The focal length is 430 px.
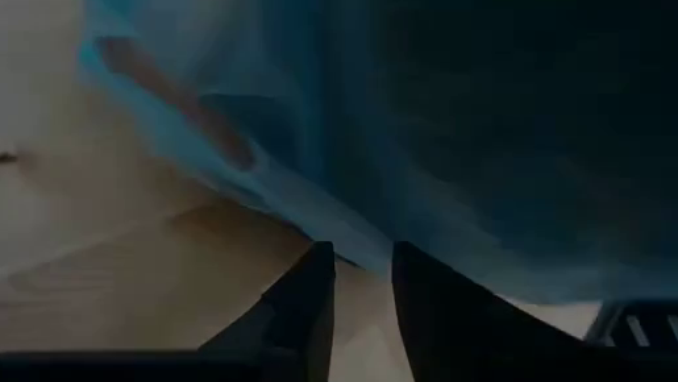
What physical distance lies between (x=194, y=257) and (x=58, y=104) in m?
0.078

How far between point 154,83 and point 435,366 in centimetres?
15.9

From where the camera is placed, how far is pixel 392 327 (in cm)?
22.9

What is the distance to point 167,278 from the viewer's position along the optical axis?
164 mm

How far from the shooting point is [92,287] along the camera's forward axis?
5.79 inches

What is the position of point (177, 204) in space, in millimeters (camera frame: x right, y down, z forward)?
(-67, 6, 174)

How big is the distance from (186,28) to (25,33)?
2.37 inches

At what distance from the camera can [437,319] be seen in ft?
0.245

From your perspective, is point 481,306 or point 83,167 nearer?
point 481,306

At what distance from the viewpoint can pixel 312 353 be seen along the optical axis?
0.216 ft

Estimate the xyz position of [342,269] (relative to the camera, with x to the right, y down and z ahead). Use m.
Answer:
(0.002, 0.040, 0.218)

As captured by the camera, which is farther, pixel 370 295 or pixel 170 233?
pixel 370 295

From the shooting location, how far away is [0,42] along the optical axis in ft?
0.490

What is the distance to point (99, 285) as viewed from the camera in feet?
0.488

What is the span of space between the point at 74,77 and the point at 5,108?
0.089ft

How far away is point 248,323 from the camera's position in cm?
6.4

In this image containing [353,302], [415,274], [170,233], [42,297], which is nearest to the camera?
[415,274]

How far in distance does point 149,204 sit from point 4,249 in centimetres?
4.9

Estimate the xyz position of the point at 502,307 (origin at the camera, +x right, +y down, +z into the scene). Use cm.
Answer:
(2.7, 1.9, 7.0)

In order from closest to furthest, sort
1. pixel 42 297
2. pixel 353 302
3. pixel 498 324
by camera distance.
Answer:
pixel 498 324 → pixel 42 297 → pixel 353 302

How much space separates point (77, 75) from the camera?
16.3cm
